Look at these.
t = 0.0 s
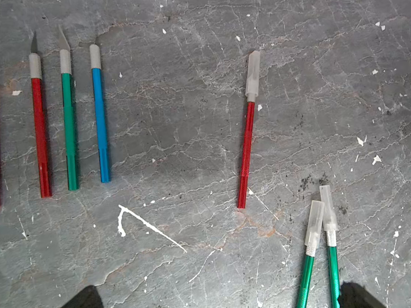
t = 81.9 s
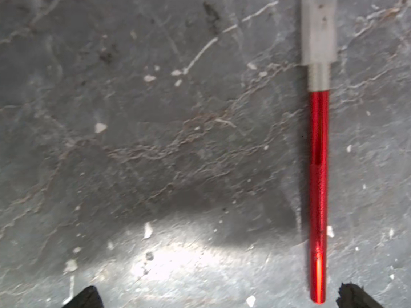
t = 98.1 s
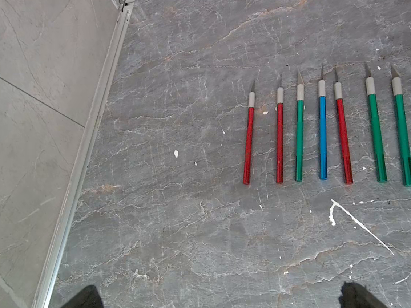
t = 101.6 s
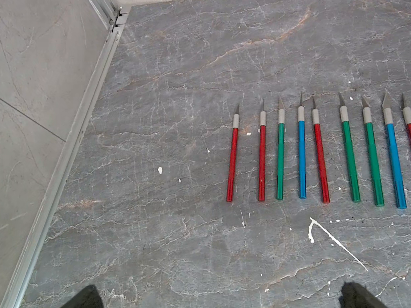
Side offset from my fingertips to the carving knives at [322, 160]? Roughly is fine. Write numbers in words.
Twelve centimetres to the right.
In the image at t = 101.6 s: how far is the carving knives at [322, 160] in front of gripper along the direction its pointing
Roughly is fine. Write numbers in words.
Twenty centimetres.
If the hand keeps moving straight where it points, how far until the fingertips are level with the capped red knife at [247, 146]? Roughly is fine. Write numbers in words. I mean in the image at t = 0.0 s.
Fifteen centimetres.
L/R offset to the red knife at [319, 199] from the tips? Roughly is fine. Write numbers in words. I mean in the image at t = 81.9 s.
Four centimetres to the right.
